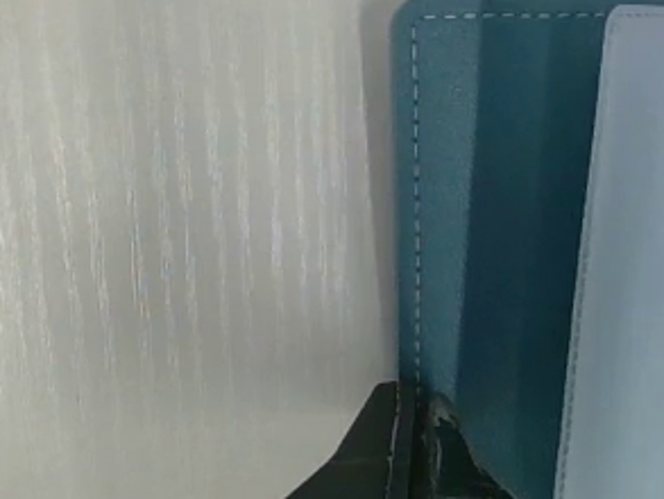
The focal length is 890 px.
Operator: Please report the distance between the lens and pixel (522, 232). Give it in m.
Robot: Roughly 0.143 m
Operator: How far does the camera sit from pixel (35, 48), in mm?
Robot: Roughly 135 mm
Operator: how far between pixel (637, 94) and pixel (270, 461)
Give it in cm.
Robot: Roughly 8.6 cm
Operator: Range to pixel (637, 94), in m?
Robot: Roughly 0.139 m
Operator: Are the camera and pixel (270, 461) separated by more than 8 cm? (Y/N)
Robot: Y
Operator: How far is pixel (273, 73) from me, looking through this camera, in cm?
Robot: Roughly 13.9 cm
